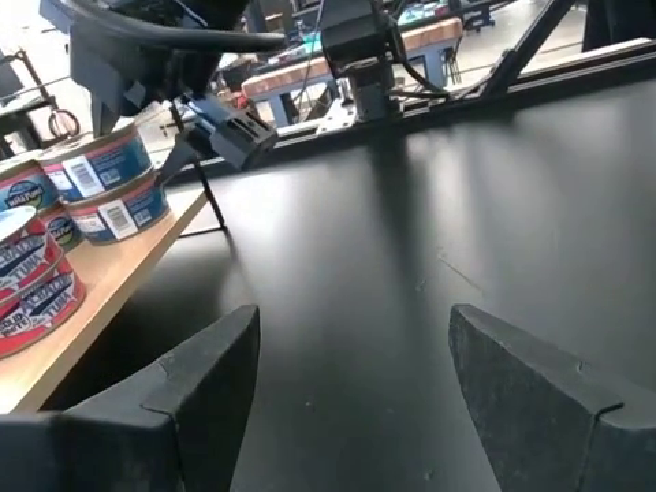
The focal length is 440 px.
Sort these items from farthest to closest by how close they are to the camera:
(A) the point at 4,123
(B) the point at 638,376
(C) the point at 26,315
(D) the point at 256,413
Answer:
(A) the point at 4,123
(C) the point at 26,315
(D) the point at 256,413
(B) the point at 638,376

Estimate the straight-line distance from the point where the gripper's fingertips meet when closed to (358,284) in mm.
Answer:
194

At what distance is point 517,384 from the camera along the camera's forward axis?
0.077m

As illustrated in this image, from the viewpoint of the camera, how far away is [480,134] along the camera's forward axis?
0.482 m

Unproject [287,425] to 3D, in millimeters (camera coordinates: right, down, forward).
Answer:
(-20, 88, 216)

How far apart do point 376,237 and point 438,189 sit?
8.4 centimetres

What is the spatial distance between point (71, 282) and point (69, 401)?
78 mm

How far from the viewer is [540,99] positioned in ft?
1.712

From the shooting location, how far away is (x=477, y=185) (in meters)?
0.381

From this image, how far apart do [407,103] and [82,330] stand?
0.480 meters

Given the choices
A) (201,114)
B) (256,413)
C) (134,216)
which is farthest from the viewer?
(134,216)

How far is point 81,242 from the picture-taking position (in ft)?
1.325

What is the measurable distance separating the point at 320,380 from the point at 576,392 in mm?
184

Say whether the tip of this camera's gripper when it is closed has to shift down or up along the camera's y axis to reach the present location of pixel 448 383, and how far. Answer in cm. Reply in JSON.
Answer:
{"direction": "down", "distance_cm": 4.6}

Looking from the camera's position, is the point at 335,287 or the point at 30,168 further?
the point at 30,168

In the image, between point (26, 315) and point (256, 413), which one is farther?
point (26, 315)

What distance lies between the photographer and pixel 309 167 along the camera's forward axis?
0.550 m

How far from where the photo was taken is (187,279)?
384mm

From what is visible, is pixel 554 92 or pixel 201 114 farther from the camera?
pixel 554 92

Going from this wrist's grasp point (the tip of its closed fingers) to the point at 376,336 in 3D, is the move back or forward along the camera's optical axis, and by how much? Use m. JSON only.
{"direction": "forward", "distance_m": 0.145}

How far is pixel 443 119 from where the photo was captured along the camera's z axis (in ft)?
1.837

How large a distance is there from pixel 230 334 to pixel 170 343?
24.4cm

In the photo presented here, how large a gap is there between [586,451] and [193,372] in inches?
2.29

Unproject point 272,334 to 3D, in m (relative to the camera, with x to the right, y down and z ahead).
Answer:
(-0.036, 0.056, 0.282)

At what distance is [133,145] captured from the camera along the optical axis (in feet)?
1.208

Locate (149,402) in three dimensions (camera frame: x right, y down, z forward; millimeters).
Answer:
(-24, 21, 60)

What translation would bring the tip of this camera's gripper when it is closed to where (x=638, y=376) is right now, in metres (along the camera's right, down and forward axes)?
(0.124, 0.035, 0.078)
